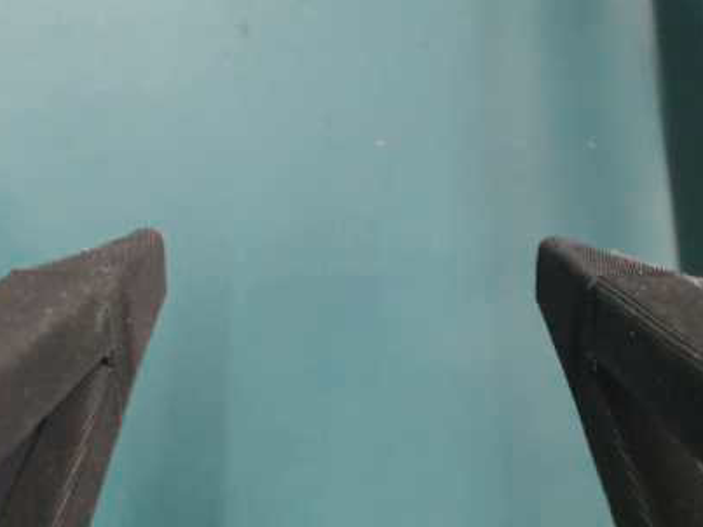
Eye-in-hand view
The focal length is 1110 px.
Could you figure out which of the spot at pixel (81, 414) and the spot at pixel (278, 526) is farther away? spot at pixel (278, 526)
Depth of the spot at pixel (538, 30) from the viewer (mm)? 273
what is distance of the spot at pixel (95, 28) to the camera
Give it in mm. 266
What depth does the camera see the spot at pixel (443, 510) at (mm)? 228
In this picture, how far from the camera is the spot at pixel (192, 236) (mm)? 247
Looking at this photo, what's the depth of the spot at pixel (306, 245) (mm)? 248
